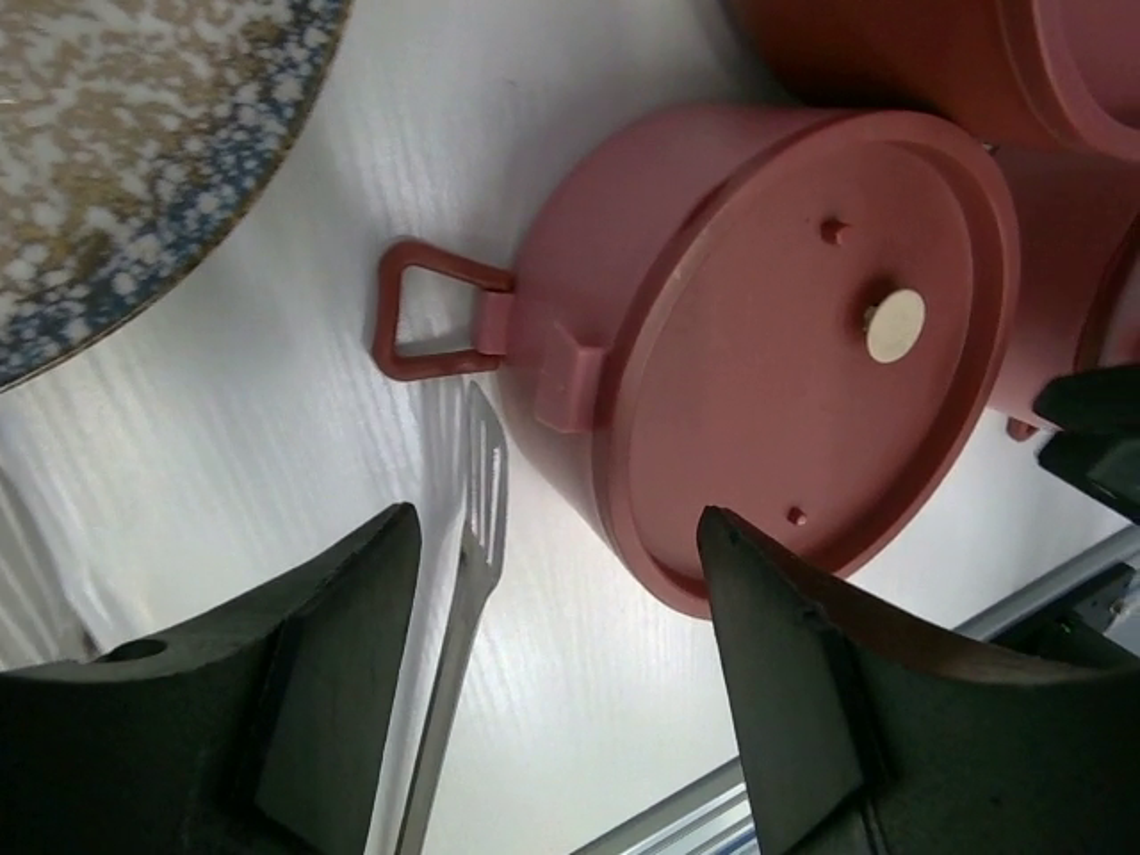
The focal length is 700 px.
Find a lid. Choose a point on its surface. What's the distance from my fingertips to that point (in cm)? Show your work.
Where the fingertips would meet: pixel (563, 524), depth ≈ 14.9 cm
Lid: pixel (802, 382), depth ≈ 19.0 cm
Forward = object depth − fingertip depth = 19.0 − 14.9 = 4.1 cm
Right of the fingertips ≈ 6.5 cm
Down from the fingertips ≈ -3.4 cm
Straight-line distance = √(forward² + right² + down²) = √(4.1² + 6.5² + (-3.4)²) = 8.4 cm
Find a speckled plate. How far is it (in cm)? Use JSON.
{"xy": [152, 114], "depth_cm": 14.1}
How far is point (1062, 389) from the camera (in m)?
0.239
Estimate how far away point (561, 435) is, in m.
0.174
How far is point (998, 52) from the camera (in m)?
0.135
